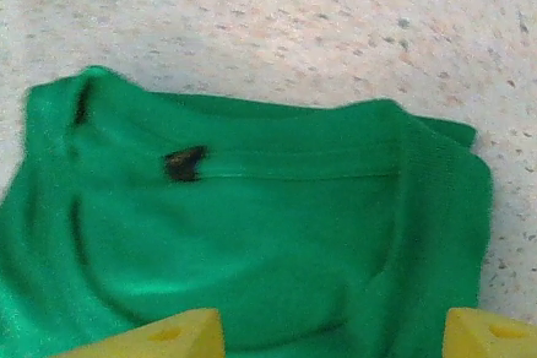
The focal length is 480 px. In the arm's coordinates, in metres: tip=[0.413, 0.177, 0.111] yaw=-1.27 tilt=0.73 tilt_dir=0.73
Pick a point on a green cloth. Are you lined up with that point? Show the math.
Green cloth: pixel (330, 228)
Spot straight below the gripper: (394, 304)
Offset right in the image ≈ -0.018 m
Offset up in the image ≈ 0.021 m
Image right, in the arm's axes = (cos(yaw), sin(yaw)) = (cos(-1.27), sin(-1.27)) = (0.296, -0.955)
Image up, in the arm's axes = (-sin(yaw), cos(yaw)) = (0.955, 0.296)
Move = offset right × image right + offset up × image up = -0.018 × (0.296, -0.955) + 0.021 × (0.955, 0.296) = (0.015, 0.023) m
Target = tip + move = (0.413, 0.177) + (0.015, 0.023) = (0.428, 0.200) m
Distance to move = √(0.015² + 0.023²) = 0.027 m
Lined up (within 0.02 m)? 0.027 ≥ 0.02, so no
